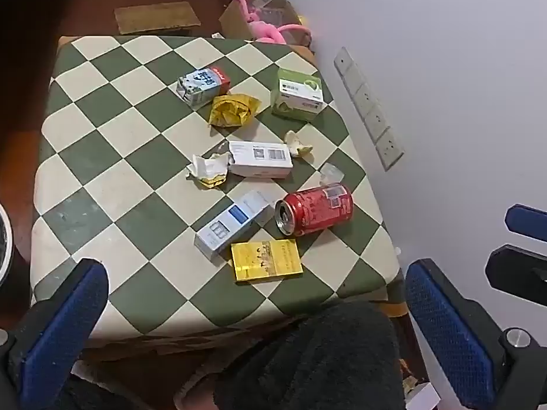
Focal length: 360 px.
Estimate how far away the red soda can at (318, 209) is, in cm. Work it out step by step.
Physical span ≈ 11.8 cm
Edge pixels: (276, 218), (352, 202)
Span in pixels = √((352 - 276)² + (218 - 202)²) = 78 px
Distance = focal length × physical span / span in pixels = 360 × 11.8 / 78 = 54.5 cm
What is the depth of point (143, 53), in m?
0.677
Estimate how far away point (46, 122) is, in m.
0.530
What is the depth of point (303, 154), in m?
0.630
